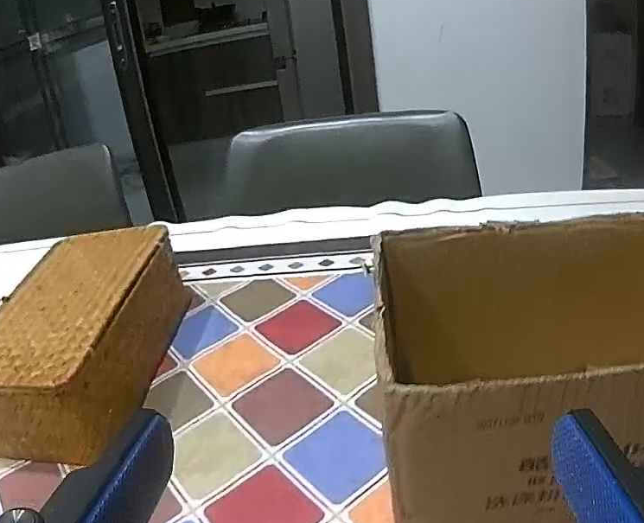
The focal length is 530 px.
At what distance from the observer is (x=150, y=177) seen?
1696mm

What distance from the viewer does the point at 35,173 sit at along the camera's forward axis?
2.931 ft

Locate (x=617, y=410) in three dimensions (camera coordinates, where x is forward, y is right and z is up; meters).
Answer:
(0.216, 0.138, -0.070)

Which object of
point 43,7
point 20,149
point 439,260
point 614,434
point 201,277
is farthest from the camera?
point 20,149

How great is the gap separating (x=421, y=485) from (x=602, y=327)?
208mm

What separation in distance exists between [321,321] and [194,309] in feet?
0.496

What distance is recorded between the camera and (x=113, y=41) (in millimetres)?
1456

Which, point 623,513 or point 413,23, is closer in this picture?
point 623,513

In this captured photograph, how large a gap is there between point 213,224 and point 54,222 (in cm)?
36.4

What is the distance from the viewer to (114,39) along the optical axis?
1456 millimetres

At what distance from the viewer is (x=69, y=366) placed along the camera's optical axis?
0.370 m

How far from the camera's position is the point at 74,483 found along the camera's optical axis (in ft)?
0.270

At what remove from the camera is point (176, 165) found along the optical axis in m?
3.215

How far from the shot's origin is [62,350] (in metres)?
0.386

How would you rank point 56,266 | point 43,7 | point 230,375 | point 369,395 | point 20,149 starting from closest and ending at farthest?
point 369,395
point 230,375
point 56,266
point 43,7
point 20,149

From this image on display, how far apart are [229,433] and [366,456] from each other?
0.114 meters

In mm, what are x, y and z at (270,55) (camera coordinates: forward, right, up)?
(3214, -345, 1310)

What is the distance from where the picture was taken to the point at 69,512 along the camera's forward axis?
0.245 feet

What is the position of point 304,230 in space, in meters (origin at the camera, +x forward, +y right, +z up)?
(0.705, -0.023, 0.041)

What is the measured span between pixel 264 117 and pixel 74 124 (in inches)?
74.14

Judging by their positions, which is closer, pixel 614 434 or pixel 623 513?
pixel 623 513

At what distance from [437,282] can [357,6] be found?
1139 mm

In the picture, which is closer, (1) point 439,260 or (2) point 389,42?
(1) point 439,260
